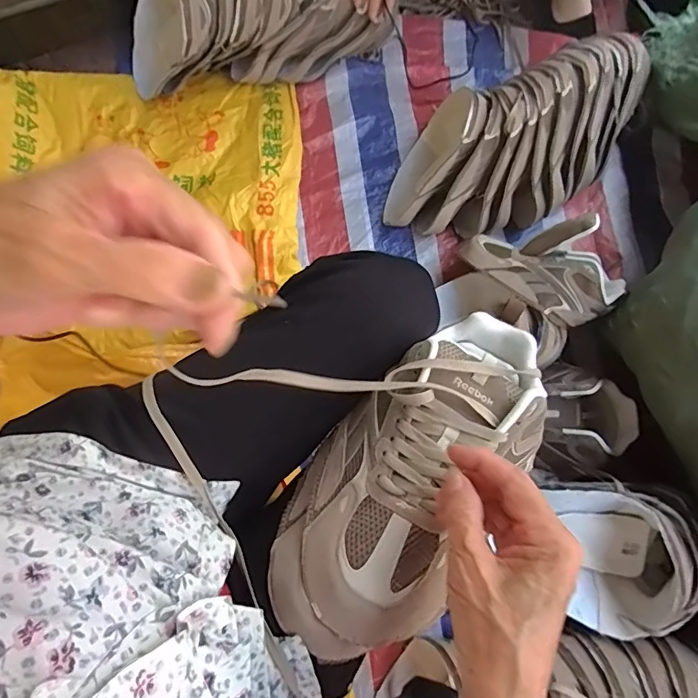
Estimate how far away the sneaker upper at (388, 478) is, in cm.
35.8
